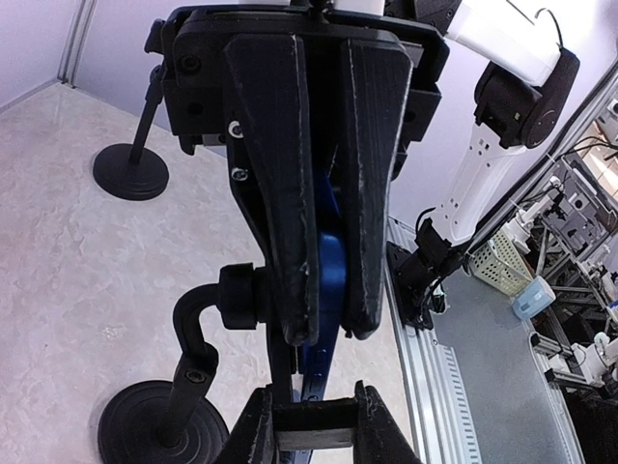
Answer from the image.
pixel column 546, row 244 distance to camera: 330.1 centimeters
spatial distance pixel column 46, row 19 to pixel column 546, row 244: 434.8 centimeters
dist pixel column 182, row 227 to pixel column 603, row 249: 375.9 centimeters
